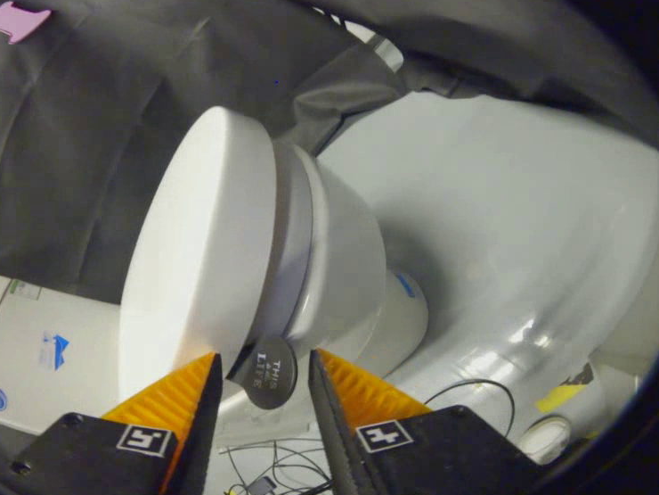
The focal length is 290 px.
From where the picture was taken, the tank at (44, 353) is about 26.5 centimetres away.
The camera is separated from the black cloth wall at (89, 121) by 54.7 centimetres.
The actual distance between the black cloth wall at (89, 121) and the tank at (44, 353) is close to 75.8 centimetres.
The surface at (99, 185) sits 68.6 centimetres from the camera.
